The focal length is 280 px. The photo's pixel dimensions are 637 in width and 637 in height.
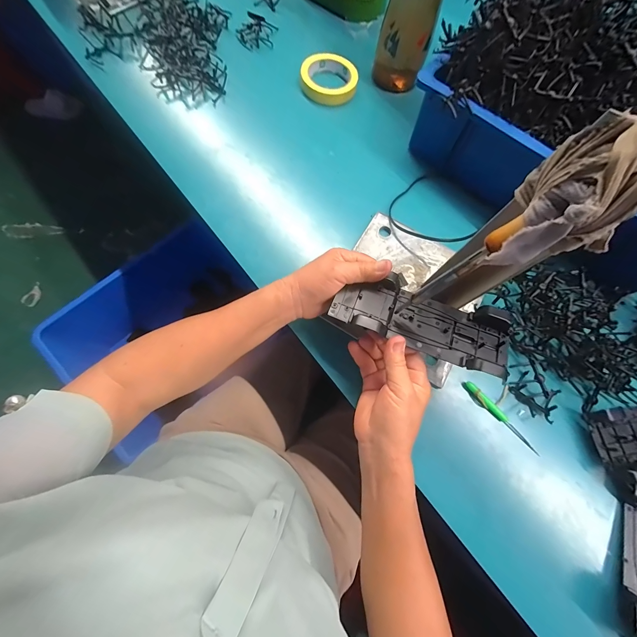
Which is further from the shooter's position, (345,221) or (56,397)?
(345,221)

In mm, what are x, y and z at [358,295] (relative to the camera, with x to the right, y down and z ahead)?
(45, -26, 317)

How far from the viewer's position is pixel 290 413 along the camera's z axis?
57.8 cm

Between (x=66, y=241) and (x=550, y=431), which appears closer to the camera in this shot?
(x=550, y=431)

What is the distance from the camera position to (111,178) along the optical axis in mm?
1064

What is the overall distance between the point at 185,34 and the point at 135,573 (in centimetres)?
76.0

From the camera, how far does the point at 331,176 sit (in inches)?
18.12

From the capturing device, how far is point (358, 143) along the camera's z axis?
0.492 meters

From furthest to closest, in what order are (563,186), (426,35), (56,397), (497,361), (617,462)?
1. (426,35)
2. (617,462)
3. (497,361)
4. (56,397)
5. (563,186)

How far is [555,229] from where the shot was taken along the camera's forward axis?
0.180 m

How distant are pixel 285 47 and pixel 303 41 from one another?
1.67 inches

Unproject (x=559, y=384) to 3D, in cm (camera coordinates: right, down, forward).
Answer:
(31.5, 8.7, 36.6)

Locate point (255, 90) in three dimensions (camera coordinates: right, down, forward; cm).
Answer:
(-11.3, -41.1, 50.2)

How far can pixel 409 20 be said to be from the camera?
16.98 inches

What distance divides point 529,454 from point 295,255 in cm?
40.1

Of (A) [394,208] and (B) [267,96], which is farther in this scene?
(B) [267,96]

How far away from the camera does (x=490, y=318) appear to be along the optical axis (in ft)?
1.007

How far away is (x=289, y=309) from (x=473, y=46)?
1.297 ft

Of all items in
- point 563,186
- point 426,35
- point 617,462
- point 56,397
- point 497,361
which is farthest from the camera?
point 426,35

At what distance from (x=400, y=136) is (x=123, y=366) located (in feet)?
1.832

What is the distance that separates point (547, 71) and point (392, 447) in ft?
1.659

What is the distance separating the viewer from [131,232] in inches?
47.45

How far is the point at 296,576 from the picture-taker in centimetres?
23.5
